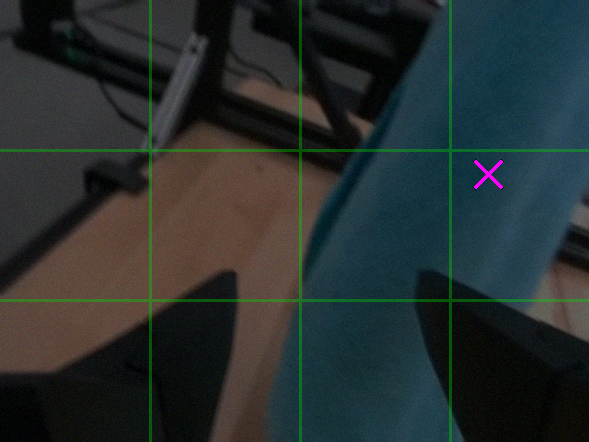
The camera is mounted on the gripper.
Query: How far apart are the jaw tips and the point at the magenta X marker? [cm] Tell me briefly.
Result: Roughly 6.1 cm.
